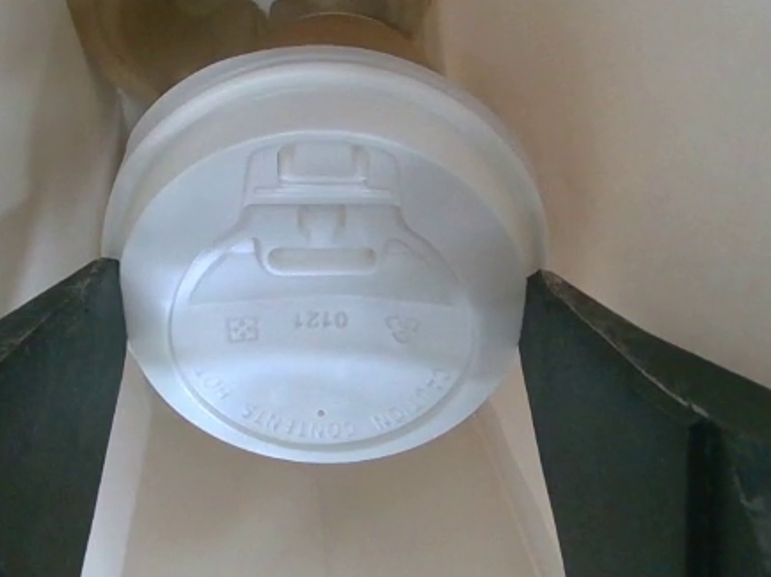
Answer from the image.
What's the round white lid's width (cm)?
Answer:
7.4
